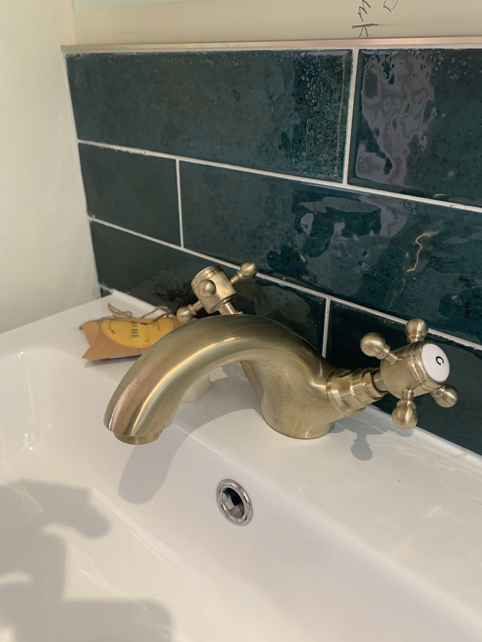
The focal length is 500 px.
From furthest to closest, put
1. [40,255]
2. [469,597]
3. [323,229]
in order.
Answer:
[40,255], [323,229], [469,597]

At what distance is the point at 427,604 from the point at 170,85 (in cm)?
51

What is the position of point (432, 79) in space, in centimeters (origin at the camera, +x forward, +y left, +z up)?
(35, -13, 17)

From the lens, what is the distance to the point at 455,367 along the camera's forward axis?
1.33ft

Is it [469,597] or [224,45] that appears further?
[224,45]

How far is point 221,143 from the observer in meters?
0.49

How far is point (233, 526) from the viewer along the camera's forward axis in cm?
43

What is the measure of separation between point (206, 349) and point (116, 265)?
0.41 metres

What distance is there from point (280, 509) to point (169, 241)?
0.34 meters

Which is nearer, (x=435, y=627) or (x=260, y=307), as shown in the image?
(x=435, y=627)

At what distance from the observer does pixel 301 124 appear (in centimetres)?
42

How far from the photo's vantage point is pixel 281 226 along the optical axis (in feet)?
1.55

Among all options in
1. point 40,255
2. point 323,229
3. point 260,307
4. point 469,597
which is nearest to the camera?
point 469,597

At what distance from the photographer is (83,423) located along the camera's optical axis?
1.82ft

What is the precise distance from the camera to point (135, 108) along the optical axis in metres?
0.56

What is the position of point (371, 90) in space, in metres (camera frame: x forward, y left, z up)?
(0.38, -0.10, 0.17)

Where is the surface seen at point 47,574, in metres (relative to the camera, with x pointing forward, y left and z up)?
(0.46, 0.18, -0.23)

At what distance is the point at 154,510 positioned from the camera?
486mm

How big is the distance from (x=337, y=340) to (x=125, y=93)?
14.4 inches

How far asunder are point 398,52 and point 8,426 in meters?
0.53

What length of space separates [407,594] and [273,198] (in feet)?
1.11

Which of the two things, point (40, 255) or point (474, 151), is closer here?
point (474, 151)

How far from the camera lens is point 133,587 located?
44cm
